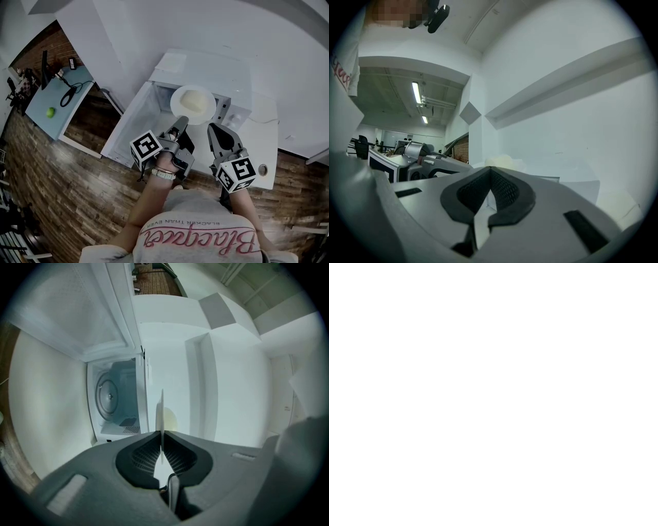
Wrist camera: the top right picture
| which nearer the point at (446, 123) vs the point at (543, 88) | point at (543, 88) |
| the point at (467, 138) behind the point at (508, 152) (depth) (centimeters) | 109 |
| camera proximity the point at (461, 128) vs the point at (465, 116) | point at (465, 116) |
